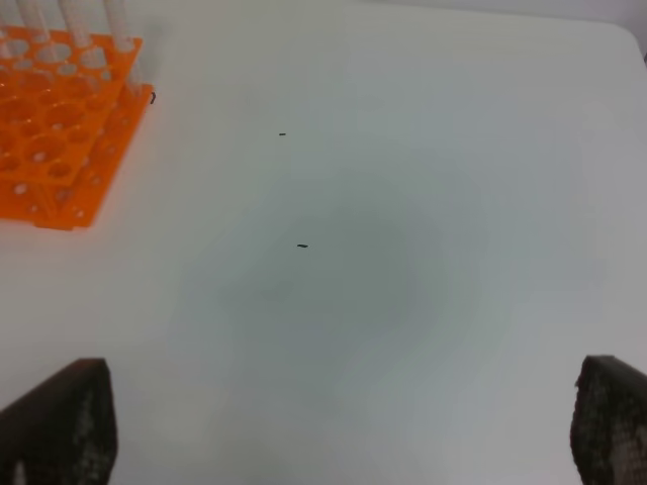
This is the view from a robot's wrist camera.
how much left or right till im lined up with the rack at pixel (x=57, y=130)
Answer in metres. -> left: 0.199 m
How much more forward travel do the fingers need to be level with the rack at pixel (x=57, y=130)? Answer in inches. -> approx. 14.0 in
